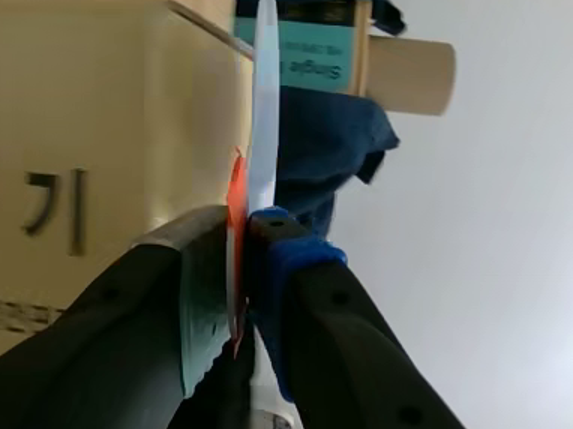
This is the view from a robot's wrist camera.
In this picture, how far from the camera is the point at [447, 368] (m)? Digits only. 1.806
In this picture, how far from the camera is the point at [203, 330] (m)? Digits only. 0.107
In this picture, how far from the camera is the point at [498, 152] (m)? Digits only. 1.202
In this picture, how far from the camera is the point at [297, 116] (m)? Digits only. 0.553
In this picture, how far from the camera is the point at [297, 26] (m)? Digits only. 0.579
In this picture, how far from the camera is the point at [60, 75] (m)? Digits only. 0.136
